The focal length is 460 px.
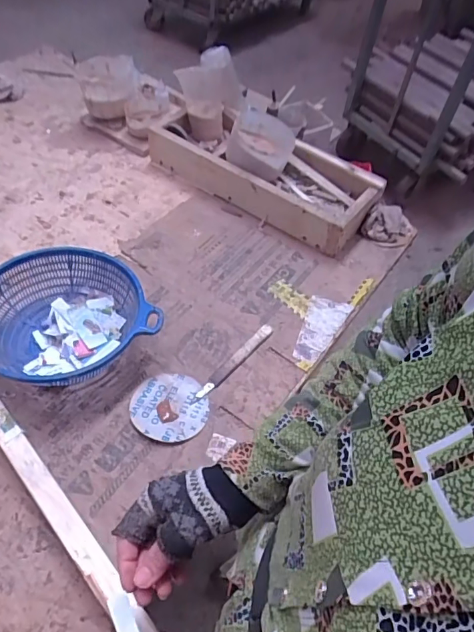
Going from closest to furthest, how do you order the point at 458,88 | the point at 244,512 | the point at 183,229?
1. the point at 244,512
2. the point at 183,229
3. the point at 458,88

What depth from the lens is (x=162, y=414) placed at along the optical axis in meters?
0.696

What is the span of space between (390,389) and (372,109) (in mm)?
2406

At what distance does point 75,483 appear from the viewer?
2.051ft

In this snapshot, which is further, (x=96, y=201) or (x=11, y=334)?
(x=96, y=201)

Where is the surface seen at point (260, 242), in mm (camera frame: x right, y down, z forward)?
(49, -151, 944)

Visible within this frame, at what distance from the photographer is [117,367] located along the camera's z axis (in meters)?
0.741

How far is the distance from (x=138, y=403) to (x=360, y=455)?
48.9cm

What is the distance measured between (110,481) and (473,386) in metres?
0.526

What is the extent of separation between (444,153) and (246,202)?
4.714 ft

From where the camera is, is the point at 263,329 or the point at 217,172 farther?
the point at 217,172

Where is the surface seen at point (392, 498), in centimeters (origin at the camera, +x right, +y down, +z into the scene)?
(8.2, 9.6, 24.4)

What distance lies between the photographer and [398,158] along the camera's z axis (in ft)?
7.272

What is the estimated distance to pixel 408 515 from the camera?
0.234 meters

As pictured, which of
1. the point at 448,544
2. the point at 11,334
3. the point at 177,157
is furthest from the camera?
the point at 177,157

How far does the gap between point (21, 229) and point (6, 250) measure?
6.2cm

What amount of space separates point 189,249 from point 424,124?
1681 millimetres

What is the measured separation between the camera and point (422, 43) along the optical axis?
2.027 m

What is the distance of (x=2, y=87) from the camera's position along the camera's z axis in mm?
1290

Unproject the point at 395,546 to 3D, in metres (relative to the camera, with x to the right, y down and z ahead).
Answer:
(0.081, 0.117, 0.234)

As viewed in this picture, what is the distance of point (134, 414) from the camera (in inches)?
27.08

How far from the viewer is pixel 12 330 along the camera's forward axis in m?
0.762

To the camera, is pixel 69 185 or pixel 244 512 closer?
pixel 244 512
